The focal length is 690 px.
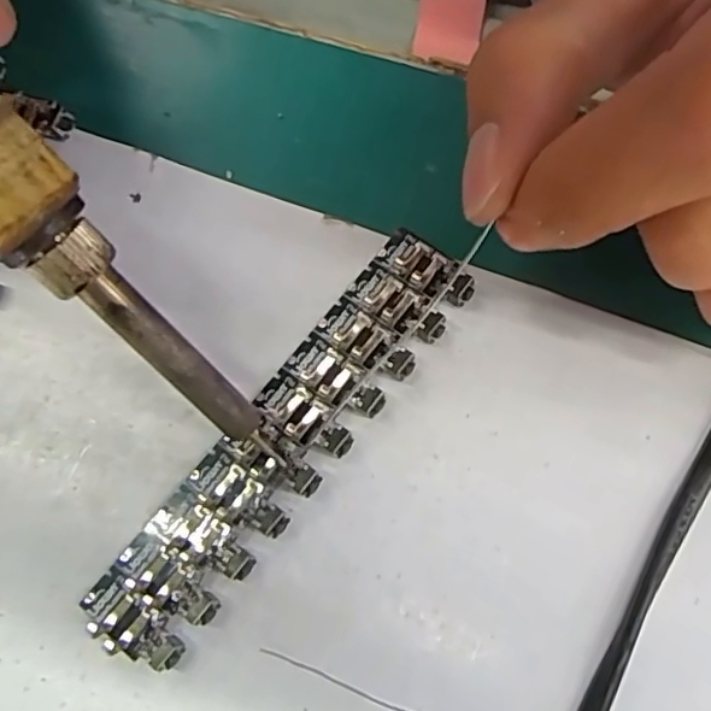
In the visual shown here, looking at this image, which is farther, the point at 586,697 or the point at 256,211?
the point at 256,211

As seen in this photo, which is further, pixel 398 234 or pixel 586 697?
pixel 398 234

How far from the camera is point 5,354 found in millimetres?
161

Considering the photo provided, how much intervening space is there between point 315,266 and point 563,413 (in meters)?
0.067

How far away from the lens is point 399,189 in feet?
0.554

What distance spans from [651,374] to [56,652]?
144 millimetres

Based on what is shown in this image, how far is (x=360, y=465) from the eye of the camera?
154 mm

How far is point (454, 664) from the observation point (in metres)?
0.143

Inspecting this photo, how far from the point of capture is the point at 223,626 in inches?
5.73

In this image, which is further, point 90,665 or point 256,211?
point 256,211

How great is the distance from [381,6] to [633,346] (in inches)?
10.15

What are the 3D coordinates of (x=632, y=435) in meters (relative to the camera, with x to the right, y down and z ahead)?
(0.062, 0.018, 0.155)

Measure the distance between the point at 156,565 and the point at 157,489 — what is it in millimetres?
16

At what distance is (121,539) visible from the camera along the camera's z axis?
0.492 feet

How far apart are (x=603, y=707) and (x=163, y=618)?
0.091 meters

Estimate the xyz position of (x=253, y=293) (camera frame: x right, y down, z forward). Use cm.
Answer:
(-2.4, -1.5, 16.4)

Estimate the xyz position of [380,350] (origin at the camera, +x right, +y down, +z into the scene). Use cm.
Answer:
(0.6, -0.1, 15.6)

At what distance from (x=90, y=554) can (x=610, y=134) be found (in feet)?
0.428

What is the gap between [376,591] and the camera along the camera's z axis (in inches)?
5.81

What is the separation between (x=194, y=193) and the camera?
0.168 m

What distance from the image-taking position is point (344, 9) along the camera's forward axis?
1.137ft
